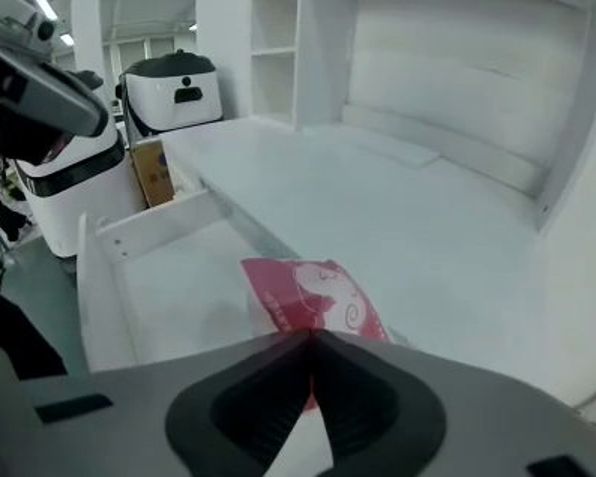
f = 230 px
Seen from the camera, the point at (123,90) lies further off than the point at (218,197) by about twenty-one inches.
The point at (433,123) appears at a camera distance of twenty-two inches.
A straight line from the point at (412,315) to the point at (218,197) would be seventeen inches long.
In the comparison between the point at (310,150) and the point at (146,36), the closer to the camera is the point at (310,150).
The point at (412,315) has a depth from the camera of eight inches.
